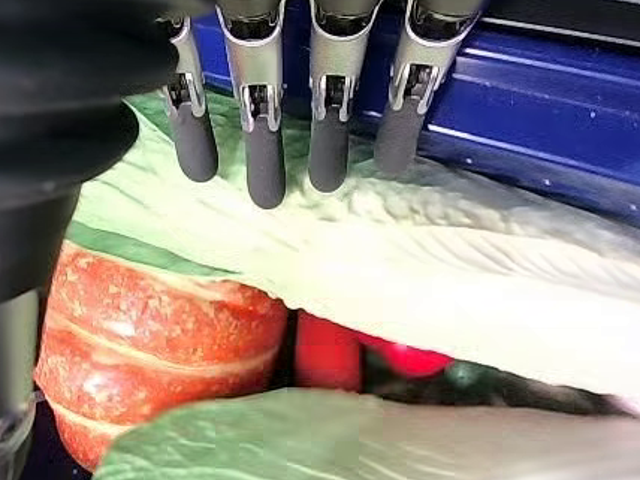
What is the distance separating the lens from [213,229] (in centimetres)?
17.5

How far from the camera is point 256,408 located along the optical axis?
0.217 m

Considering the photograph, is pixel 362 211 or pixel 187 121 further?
pixel 362 211

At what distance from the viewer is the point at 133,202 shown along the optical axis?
6.92 inches

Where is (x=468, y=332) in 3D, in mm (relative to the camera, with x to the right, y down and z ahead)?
(53, 33, 173)

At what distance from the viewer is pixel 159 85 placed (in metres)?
0.061

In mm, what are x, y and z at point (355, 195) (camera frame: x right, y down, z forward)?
(12, -15, 163)

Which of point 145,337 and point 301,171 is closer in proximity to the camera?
point 301,171

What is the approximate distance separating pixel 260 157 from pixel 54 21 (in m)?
0.096

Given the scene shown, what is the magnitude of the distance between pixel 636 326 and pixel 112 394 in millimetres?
209

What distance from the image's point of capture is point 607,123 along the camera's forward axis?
0.135m

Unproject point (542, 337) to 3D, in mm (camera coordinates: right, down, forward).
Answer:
(77, 34, 169)

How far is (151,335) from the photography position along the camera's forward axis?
208mm

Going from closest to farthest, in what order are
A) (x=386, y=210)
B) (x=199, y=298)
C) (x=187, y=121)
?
(x=187, y=121) → (x=386, y=210) → (x=199, y=298)

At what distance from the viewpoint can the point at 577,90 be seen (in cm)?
13.3

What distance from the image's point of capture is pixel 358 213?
0.535ft

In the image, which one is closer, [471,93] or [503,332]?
[471,93]

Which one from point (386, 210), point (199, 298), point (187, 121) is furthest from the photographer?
point (199, 298)

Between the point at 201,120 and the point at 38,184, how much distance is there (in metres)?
0.090

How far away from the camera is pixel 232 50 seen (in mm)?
113

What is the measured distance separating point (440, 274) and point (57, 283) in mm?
162

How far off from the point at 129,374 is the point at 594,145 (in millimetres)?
200
